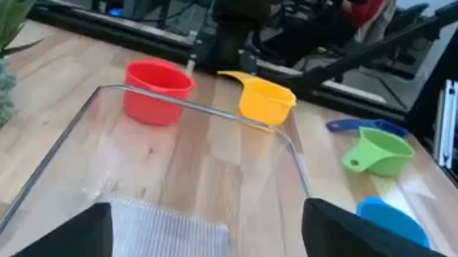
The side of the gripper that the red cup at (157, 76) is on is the left.
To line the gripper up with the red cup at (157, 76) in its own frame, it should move 26 millimetres to the left and 45 millimetres down.
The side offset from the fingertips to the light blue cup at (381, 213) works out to 199 millimetres to the right.
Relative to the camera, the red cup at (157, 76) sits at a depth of 542 millimetres.
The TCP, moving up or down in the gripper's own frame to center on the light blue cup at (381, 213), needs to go 148 millimetres down.
